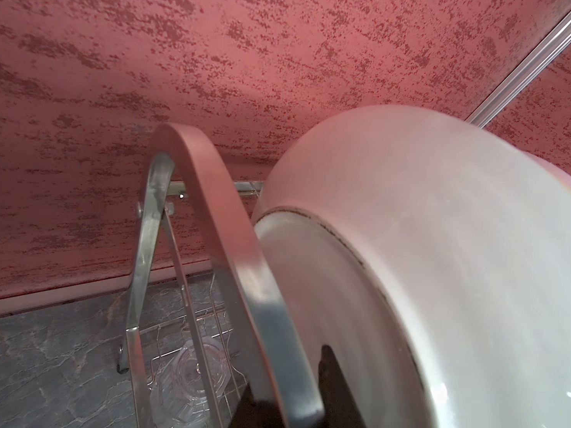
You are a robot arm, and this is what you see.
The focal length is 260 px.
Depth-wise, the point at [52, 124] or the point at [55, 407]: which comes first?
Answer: the point at [52, 124]
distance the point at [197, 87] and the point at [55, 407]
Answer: around 39.4 cm
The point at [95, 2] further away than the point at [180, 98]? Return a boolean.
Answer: false
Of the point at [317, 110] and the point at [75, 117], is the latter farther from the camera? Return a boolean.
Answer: false
